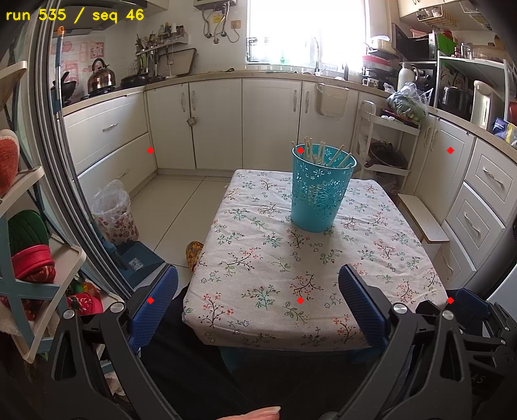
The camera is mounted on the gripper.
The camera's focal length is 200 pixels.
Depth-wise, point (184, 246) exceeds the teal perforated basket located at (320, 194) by 23.4 in.
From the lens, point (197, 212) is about 45.9 in away.
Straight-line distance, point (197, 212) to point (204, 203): 3.9 in.
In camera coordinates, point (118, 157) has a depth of 40.4 in.
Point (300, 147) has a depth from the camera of 16.1 in.
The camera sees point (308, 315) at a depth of 10.2 in.
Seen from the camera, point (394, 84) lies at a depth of 40.2 in.
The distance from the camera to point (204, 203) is 48.9 in.
